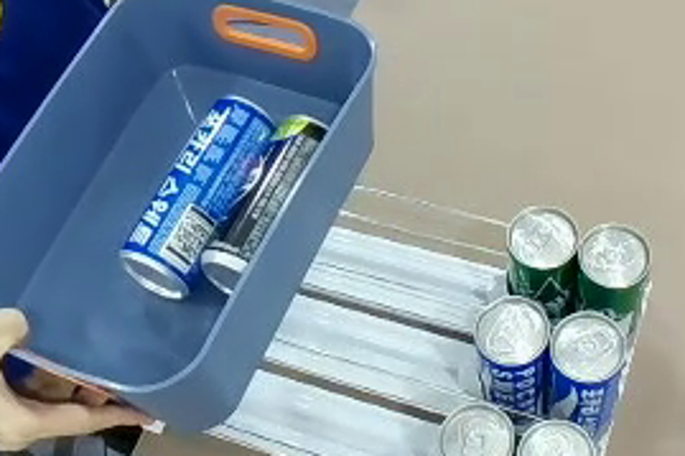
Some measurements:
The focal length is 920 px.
Let's figure out how wide the blue can near (194, 202) is. A rough figure will do. Spell it out.
Forty-seven millimetres

Along its longest axis, how long is the blue can near (194, 202)? A rough figure will do. Spell it out.
One hundred thirty-six millimetres

How far is the dark can near (296, 143) from me, looking through this camera? A rough figure will do. Spell it out.
Five hundred eighty-three millimetres

